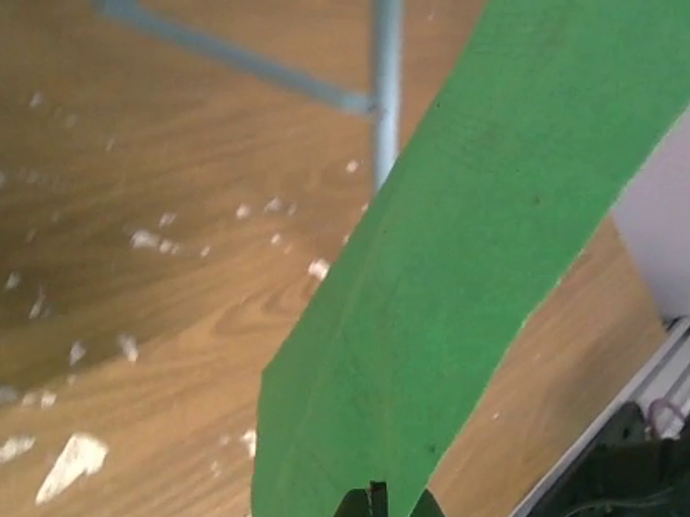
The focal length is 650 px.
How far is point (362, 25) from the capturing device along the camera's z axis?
53.3 centimetres

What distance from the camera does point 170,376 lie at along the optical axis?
32.9 cm

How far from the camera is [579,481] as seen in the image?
49.0cm

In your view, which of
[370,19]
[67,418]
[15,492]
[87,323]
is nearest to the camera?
[15,492]

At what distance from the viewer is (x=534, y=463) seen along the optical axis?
0.480 m

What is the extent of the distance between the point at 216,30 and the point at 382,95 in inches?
6.84

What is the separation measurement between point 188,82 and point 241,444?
217 millimetres

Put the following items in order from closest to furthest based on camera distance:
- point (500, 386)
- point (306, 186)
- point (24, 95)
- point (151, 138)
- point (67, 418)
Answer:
point (67, 418), point (24, 95), point (151, 138), point (306, 186), point (500, 386)

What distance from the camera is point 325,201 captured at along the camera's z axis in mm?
439

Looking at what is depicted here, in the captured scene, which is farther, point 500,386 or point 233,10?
point 500,386

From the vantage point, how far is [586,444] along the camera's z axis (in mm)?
525

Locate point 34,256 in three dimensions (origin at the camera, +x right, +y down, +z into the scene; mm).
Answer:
(-144, -1, 310)

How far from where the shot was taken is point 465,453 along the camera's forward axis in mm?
438

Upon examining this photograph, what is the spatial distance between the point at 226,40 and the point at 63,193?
16.3 centimetres

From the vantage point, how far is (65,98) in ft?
1.148

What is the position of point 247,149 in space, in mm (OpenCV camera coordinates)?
(-60, -67, 414)

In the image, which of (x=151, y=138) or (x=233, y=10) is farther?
(x=233, y=10)

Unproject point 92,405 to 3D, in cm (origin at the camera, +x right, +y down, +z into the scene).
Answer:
(-11.5, 6.7, 30.1)

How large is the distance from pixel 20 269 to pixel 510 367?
0.349 m

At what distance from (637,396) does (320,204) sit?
1.249 ft

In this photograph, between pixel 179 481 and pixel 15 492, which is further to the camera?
pixel 179 481

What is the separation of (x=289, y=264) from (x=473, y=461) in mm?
188

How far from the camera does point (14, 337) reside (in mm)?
292
